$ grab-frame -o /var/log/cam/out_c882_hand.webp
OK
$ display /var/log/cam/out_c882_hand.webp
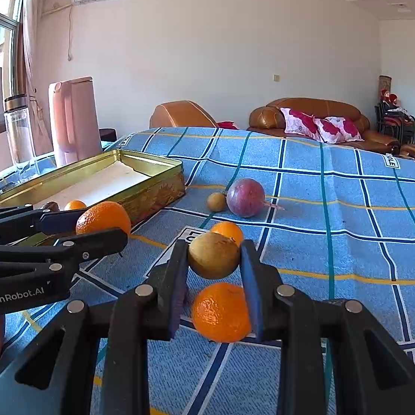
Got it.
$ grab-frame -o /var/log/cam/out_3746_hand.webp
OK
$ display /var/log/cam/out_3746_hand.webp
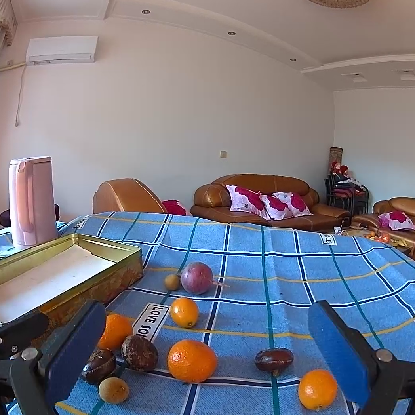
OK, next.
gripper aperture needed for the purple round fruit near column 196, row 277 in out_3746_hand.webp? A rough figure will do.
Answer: 2 inches
